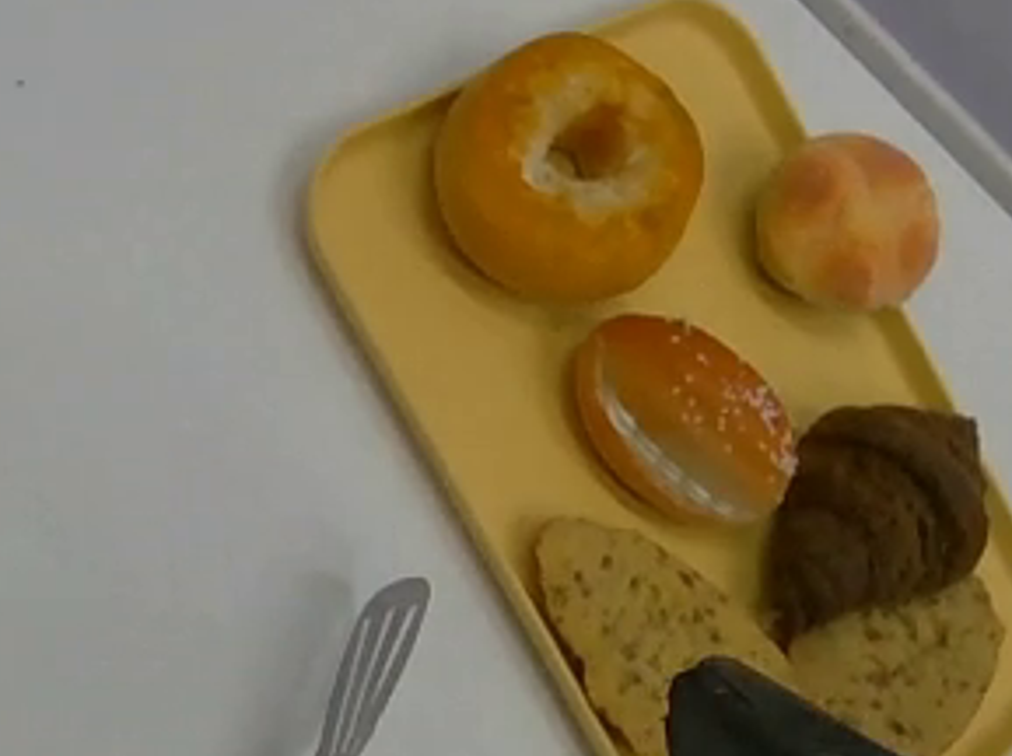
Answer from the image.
**Question:** For a two-finger grasp, how wide is the bread at (845, 208)? (in centimeters)
**Answer:** 6.6

**Question:** distance the yellow tray at (470, 358) and the bread at (845, 208)
(in centimeters)
**Answer:** 15.2

**Question:** Estimate the camera's range to the yellow tray at (470, 358). (in centimeters)
**Answer:** 44.3

**Question:** What's the z-distance of the bread at (845, 208) from the camera? (in centimeters)
**Answer:** 48.0

